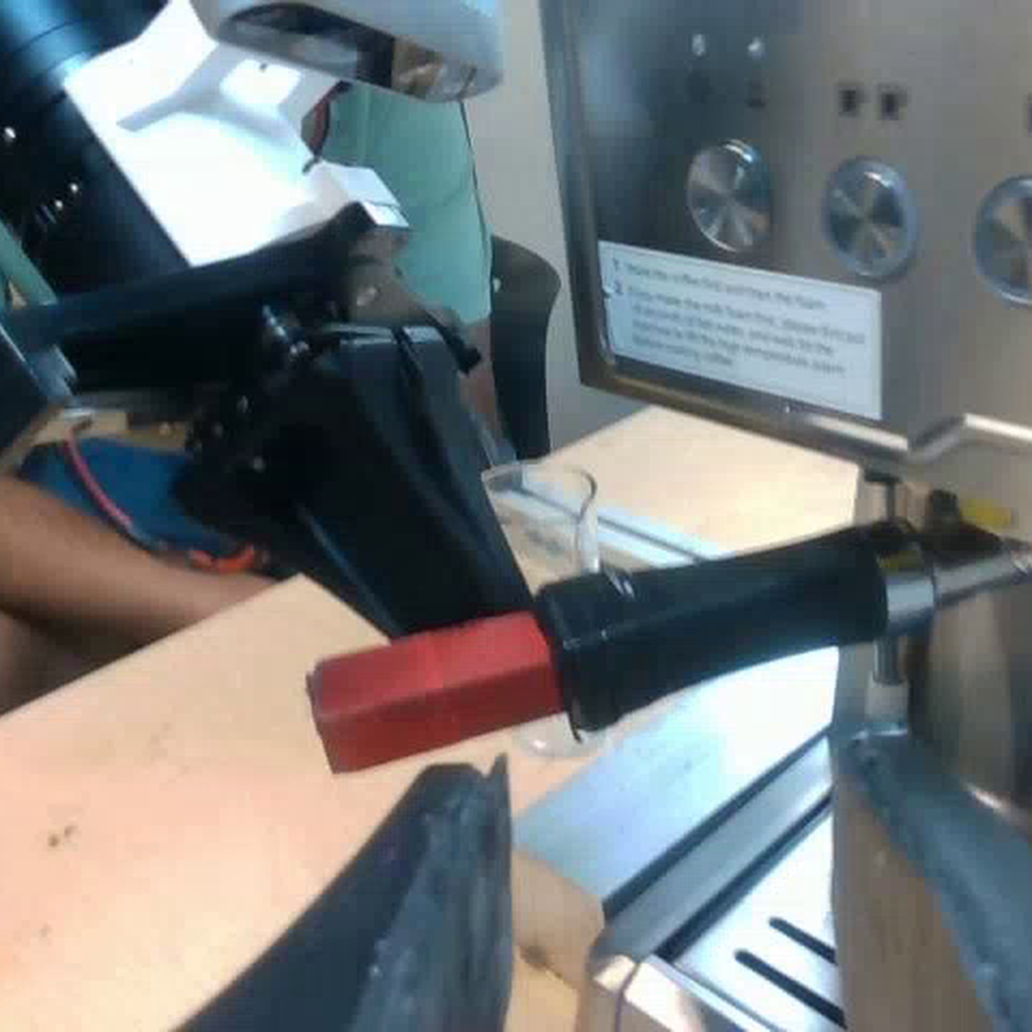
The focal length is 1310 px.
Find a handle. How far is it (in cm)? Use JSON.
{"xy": [643, 635], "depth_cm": 26.5}
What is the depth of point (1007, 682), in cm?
39.5
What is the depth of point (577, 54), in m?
0.258
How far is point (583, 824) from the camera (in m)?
0.427
